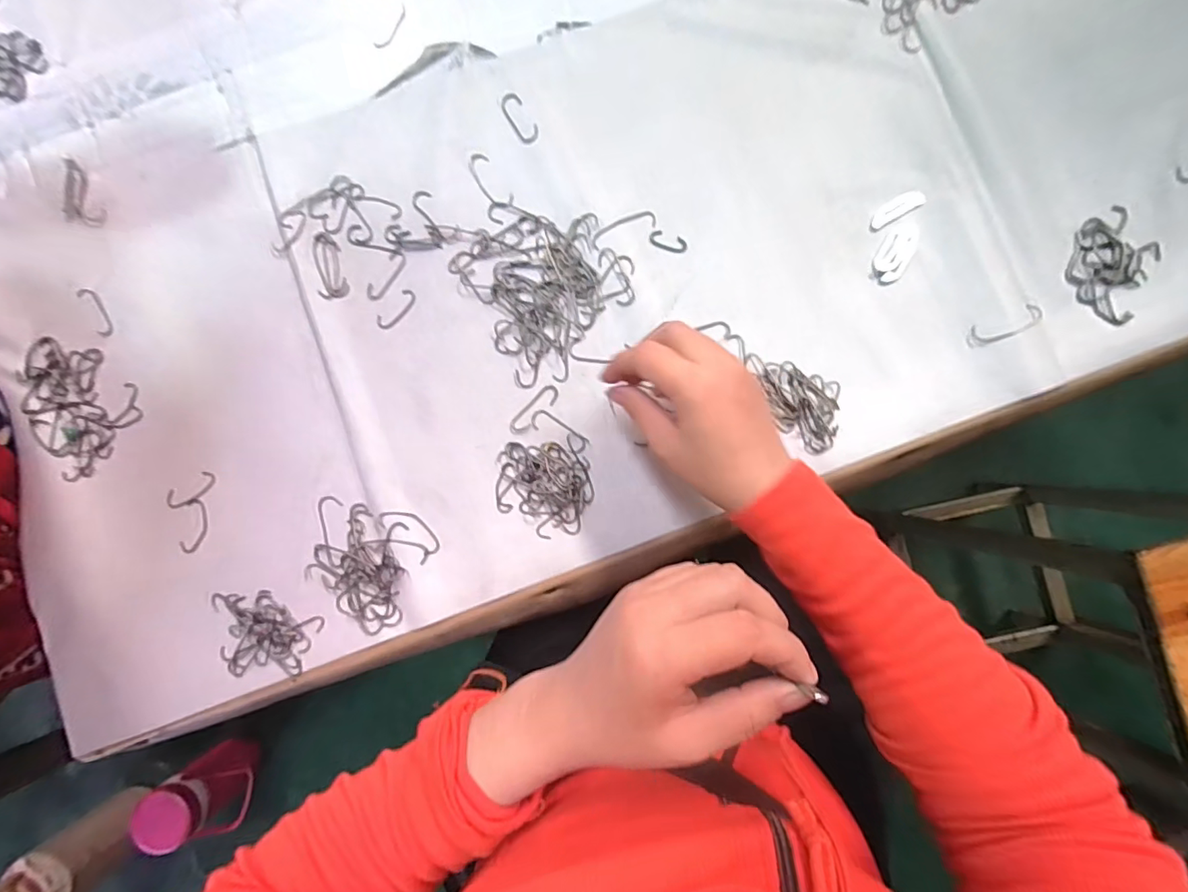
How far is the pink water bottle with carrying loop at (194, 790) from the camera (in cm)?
99.5
